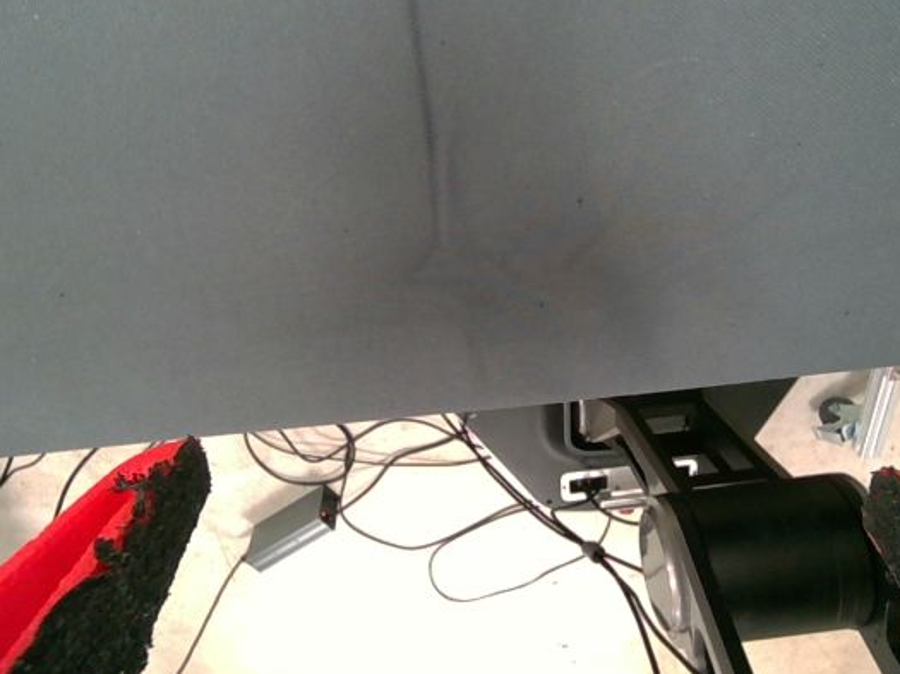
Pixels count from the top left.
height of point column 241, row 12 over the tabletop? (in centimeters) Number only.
0.0
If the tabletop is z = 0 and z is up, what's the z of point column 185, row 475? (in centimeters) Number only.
13.2
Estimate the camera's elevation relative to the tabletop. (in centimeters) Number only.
20.0
